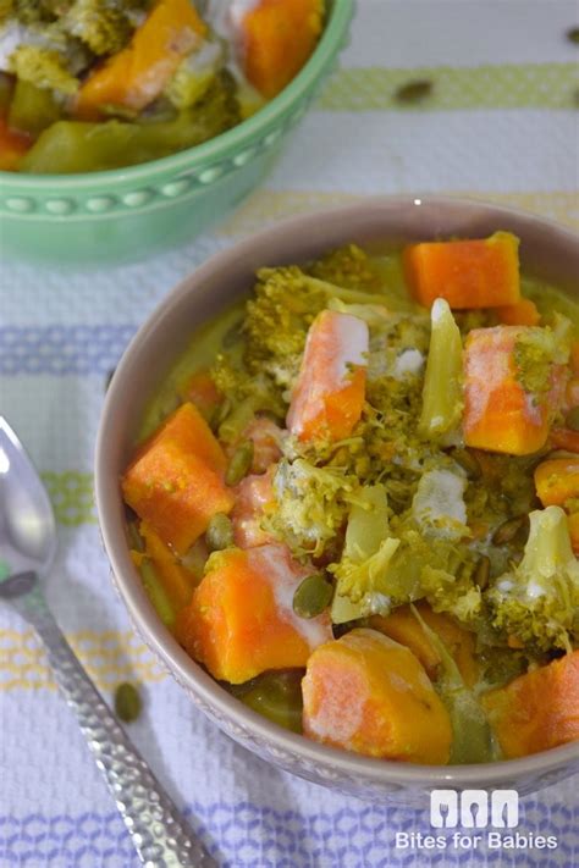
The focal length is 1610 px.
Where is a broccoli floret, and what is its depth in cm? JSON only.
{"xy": [407, 571], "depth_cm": 40.9}
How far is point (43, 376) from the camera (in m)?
0.501
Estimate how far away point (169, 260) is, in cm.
52.5
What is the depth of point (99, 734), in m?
0.441
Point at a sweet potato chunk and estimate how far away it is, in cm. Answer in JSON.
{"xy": [249, 615], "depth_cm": 40.5}
